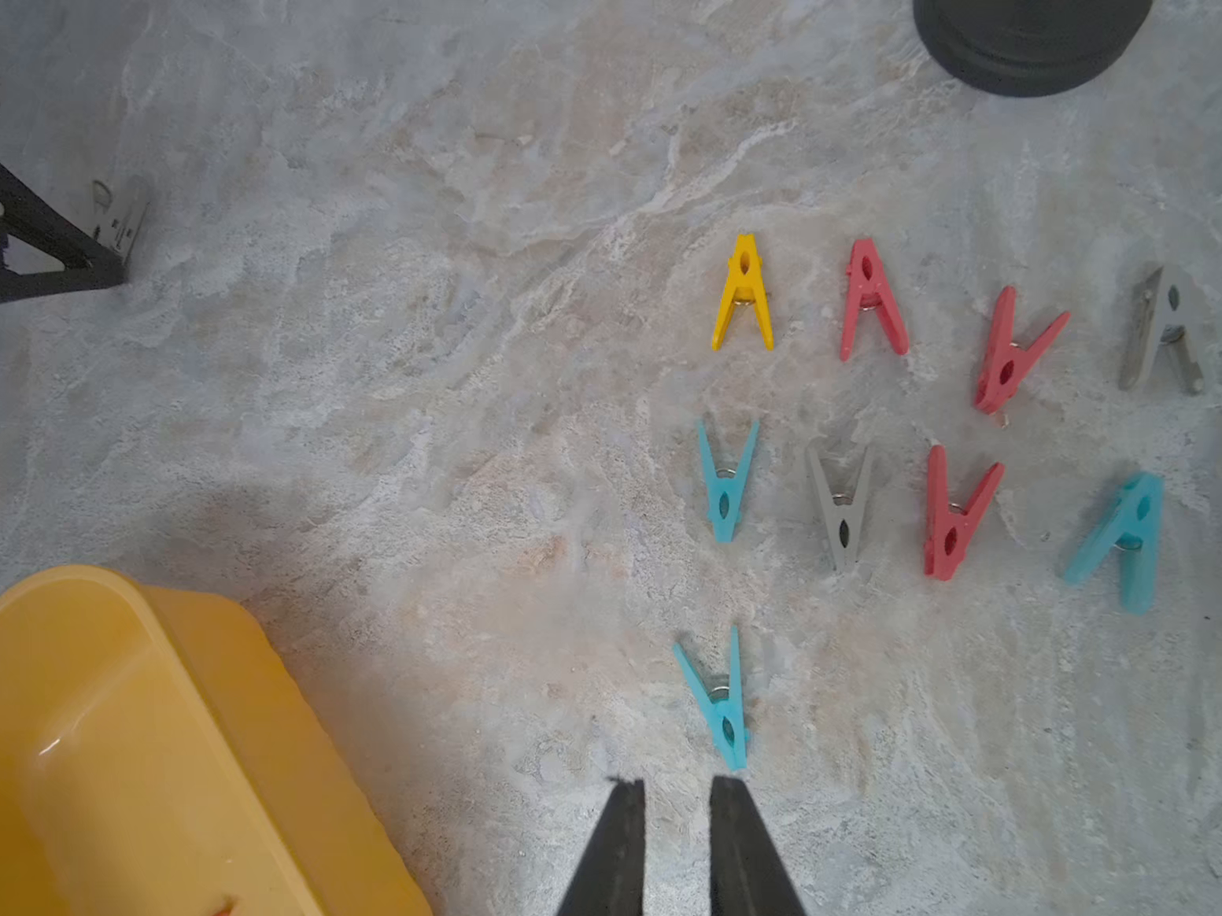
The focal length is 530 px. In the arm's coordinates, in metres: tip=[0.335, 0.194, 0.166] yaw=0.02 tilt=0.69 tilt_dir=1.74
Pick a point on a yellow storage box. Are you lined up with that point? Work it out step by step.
Yellow storage box: at (151, 792)
Where the gripper would land if lowered vertically: (718, 698)
Offset right in the picture ≈ -0.284 m
Offset up in the picture ≈ -0.047 m
Picture right, in the arm's axes = (cos(yaw), sin(yaw)) = (cos(0.02), sin(0.02)) = (1.000, 0.020)
Picture up, in the arm's axes = (-sin(yaw), cos(yaw)) = (-0.020, 1.000)
Move = offset right · picture right + offset up · picture up = -0.284 · (1.000, 0.020) + (-0.047) · (-0.020, 1.000) = (-0.283, -0.053) m
New position = tip + move = (0.335, 0.194) + (-0.283, -0.053) = (0.052, 0.141) m
Length of the move = √((-0.283)² + (-0.053)²) = 0.288 m
Lined up (within 0.02 m)? 0.288 ≥ 0.02, so no
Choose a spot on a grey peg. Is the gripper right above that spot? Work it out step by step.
Grey peg: at (1174, 309)
Where the gripper would land if lowered vertically: (718, 698)
Offset right in the picture ≈ 0.206 m
Offset up in the picture ≈ 0.161 m
Picture right, in the arm's axes = (cos(yaw), sin(yaw)) = (cos(0.02), sin(0.02)) = (1.000, 0.020)
Picture up, in the arm's axes = (-sin(yaw), cos(yaw)) = (-0.020, 1.000)
Move = offset right · picture right + offset up · picture up = 0.206 · (1.000, 0.020) + 0.161 · (-0.020, 1.000) = (0.203, 0.165) m
New position = tip + move = (0.335, 0.194) + (0.203, 0.165) = (0.538, 0.359) m
Length of the move = √(0.203² + 0.165²) = 0.262 m
Lined up (within 0.02 m)? 0.262 ≥ 0.02, so no
